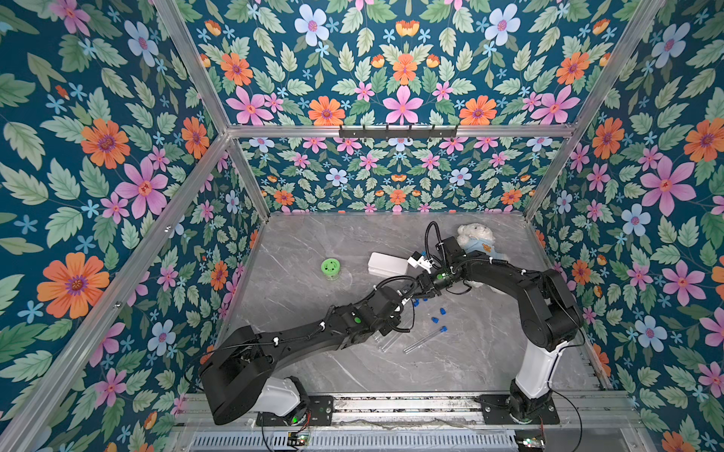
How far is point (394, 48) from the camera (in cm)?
76.6
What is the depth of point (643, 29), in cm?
71.6
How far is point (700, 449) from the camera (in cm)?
60.5
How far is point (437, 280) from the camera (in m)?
0.806
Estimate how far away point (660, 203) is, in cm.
68.4
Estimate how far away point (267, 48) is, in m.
0.766
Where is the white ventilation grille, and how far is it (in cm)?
(416, 440), 71.4 cm
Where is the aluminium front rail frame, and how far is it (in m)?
(630, 413), 0.759 m
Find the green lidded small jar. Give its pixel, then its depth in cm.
(330, 267), 99.3 cm
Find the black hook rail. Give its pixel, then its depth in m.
(387, 132), 0.938 m
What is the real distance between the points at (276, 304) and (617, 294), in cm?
107.8
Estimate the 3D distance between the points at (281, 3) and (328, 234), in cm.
73.9
